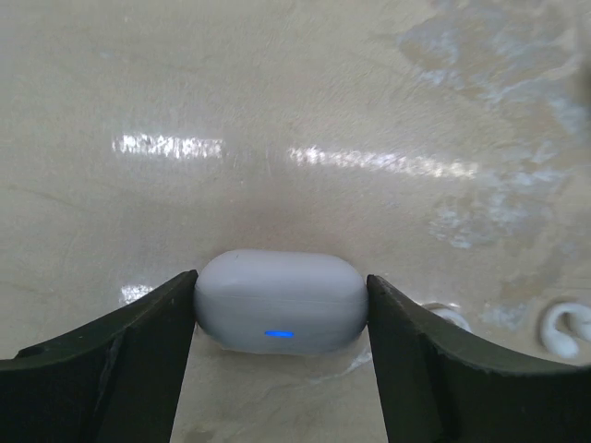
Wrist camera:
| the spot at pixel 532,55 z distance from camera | 169mm. |
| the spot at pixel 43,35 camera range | 159mm. |
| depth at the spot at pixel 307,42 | 164mm. |
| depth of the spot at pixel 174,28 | 161mm. |
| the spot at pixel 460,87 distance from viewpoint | 168mm. |
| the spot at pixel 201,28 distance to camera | 161mm. |
